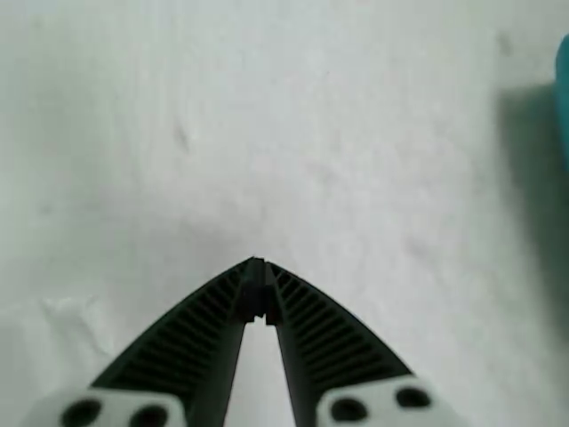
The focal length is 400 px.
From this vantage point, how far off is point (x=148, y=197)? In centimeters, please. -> around 16.9 centimeters
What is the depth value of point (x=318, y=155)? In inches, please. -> around 6.3 inches
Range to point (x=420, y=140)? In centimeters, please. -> around 15.4 centimeters
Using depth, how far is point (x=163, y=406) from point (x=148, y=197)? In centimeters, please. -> around 11.3 centimeters
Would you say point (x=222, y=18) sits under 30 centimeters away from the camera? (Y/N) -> Y
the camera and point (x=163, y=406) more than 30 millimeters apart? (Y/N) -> Y
